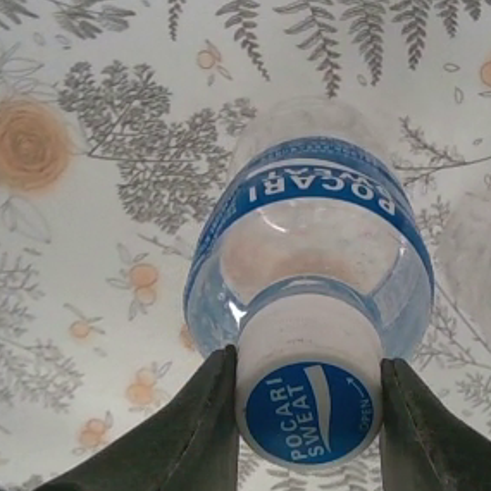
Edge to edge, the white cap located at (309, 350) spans 3 cm.
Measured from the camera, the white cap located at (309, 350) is 13 cm away.
